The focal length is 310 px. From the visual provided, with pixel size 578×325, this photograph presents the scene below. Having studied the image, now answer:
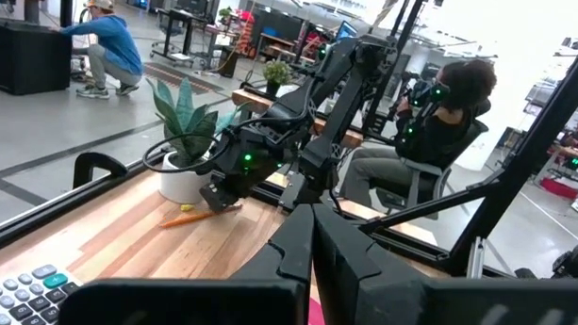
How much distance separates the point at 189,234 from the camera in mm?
561

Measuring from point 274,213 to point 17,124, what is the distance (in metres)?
2.693

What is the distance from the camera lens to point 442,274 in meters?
0.696

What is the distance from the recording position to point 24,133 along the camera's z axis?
228.3cm

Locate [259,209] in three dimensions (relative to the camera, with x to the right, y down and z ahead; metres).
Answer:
(-0.068, 0.110, 0.711)

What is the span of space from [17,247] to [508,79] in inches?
204.21

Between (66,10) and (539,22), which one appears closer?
(66,10)

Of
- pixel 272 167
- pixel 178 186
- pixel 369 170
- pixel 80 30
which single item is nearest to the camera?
pixel 272 167

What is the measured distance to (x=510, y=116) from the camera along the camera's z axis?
4.225 m

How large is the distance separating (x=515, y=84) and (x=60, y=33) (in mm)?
5455

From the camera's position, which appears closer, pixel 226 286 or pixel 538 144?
pixel 226 286

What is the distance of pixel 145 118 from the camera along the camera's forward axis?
325.0 cm

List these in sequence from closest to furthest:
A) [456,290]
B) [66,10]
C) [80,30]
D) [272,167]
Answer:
[456,290] < [272,167] < [80,30] < [66,10]

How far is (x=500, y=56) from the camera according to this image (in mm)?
4141

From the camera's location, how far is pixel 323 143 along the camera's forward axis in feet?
2.158

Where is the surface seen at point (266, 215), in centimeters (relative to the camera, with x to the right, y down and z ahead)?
(-5.2, 12.1, 69.8)

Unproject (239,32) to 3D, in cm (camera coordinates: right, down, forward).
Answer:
(-81.9, -212.5, 499.8)

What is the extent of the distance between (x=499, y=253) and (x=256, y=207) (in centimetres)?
304.0

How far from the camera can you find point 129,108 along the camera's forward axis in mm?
3336

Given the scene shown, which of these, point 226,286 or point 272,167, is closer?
point 226,286

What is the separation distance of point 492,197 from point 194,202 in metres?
0.626

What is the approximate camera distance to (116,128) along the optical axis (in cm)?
281.6

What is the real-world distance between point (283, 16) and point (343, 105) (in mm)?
4646
